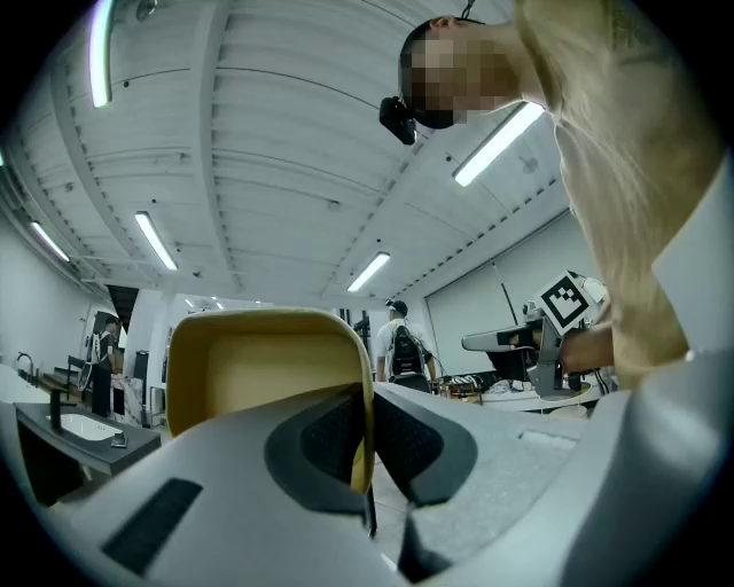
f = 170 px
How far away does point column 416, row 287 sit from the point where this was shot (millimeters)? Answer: The camera is 3923 millimeters from point column 416, row 287.
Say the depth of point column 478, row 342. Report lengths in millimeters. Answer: About 226 millimeters.
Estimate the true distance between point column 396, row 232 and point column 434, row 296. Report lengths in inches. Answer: Looks like 74.6 inches.
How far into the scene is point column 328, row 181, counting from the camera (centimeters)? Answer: Roughly 159.2 centimeters from the viewpoint.
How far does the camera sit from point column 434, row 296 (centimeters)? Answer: I'd estimate 363.2 centimeters.
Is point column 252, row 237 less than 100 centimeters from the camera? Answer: No.
